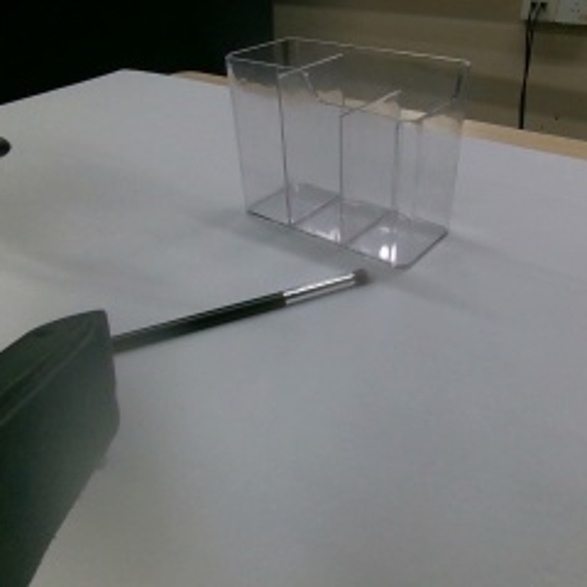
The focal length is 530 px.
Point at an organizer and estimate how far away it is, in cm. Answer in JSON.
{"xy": [348, 111], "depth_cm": 26.6}
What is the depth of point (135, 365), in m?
0.243
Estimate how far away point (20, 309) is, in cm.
27.9
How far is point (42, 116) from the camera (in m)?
0.545
